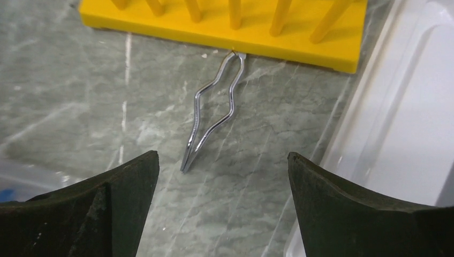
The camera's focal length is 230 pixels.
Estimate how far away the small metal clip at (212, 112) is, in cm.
20.0
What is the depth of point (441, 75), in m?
0.191
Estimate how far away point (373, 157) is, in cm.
19.2
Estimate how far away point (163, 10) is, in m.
0.189
